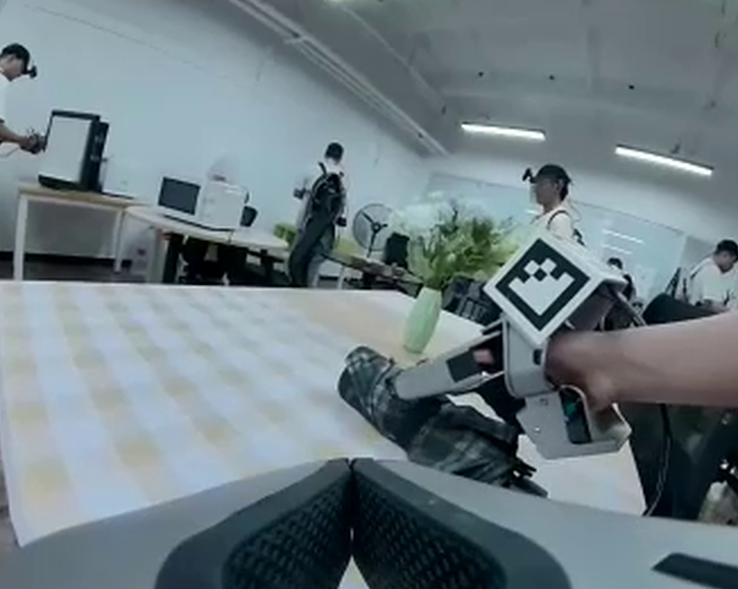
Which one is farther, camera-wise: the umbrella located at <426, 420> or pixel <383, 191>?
Pixel <383, 191>.
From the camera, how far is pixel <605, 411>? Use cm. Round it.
24 centimetres.
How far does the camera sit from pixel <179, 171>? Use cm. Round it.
338 centimetres.
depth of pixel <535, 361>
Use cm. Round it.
23 centimetres.
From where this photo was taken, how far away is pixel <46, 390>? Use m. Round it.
0.23 metres.
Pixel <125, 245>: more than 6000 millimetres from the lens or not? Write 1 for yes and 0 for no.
0
